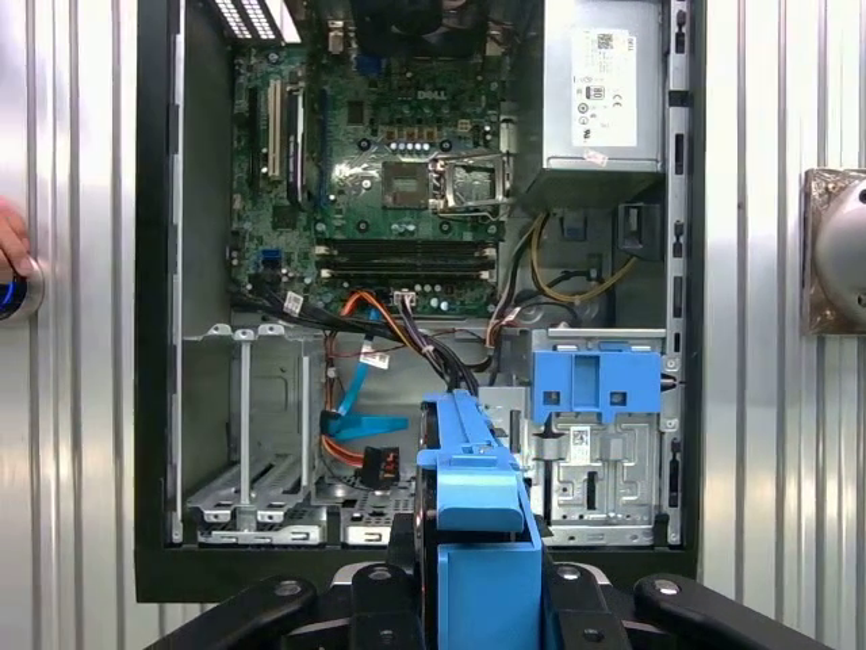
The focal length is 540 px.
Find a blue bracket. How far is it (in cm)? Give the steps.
Position in the image: (612, 379)
Edges: (533, 384), (659, 382)
Size in the image = sqrt((659 - 533)**2 + (384 - 382)**2) = 126 px
True size ~ 8.1 cm
Depth = focal length * true size / size in the image = 540 * 8.1 / 126 = 34.7 cm
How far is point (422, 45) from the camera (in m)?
0.433
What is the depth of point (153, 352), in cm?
33.3
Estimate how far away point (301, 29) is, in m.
0.461
